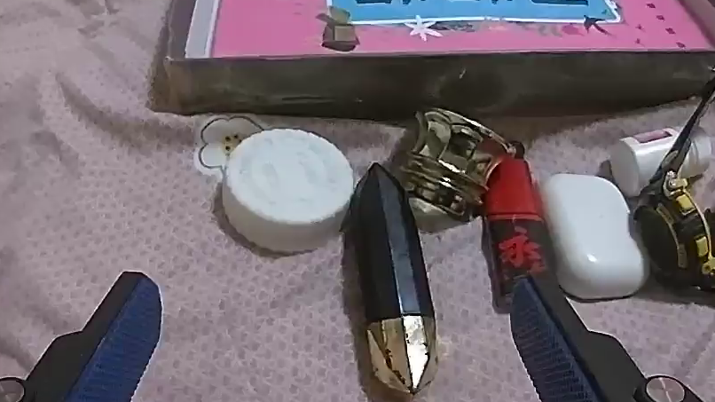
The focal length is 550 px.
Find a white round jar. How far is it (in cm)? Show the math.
Position in the image: (288, 187)
Endpoints: (221, 179), (348, 203)
Apparent size = √((348 − 221)² + (203 − 179)²) = 129 px
Physical size ≈ 4.8 cm
Distance from the camera = focal length × physical size ÷ apparent size = 550 × 4.8 ÷ 129 = 20.5 cm
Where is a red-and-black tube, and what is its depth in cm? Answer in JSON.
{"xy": [512, 227], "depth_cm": 20.5}
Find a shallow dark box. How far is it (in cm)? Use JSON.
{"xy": [439, 82], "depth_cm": 22.8}
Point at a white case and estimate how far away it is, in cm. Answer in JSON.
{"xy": [596, 233], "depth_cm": 19.8}
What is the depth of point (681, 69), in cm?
23.2
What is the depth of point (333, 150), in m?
0.219
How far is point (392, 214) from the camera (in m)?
0.197
